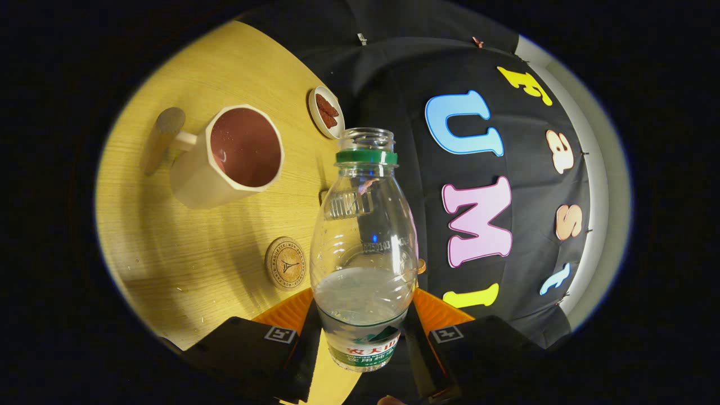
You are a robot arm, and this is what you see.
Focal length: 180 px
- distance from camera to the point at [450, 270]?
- 64.5 cm
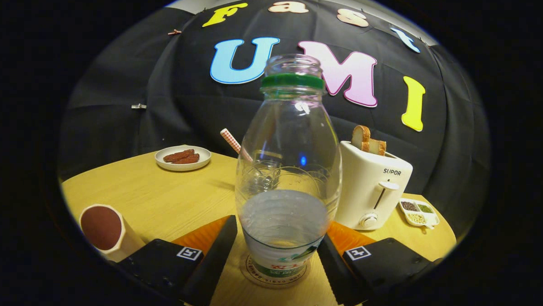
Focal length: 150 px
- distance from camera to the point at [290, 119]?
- 7.5 cm
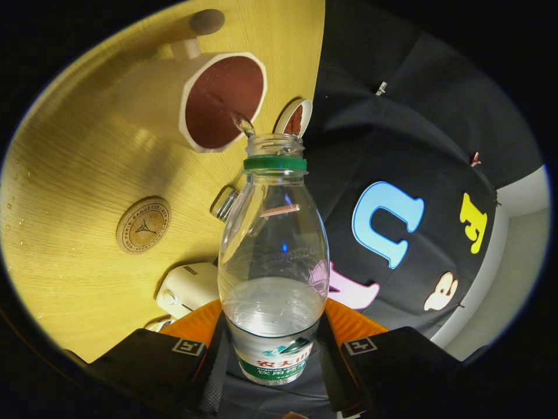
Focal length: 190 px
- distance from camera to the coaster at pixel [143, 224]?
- 20.8 cm
